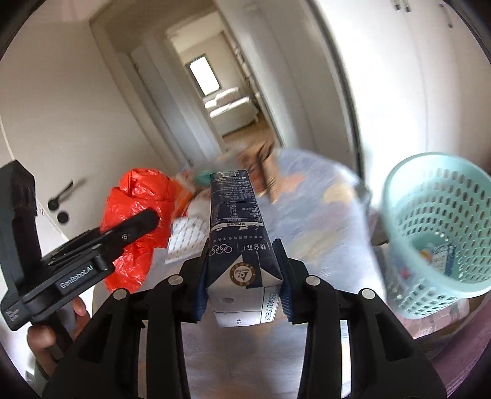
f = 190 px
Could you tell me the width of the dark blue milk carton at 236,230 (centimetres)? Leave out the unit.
3.5

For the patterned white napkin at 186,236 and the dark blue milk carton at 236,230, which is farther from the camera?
patterned white napkin

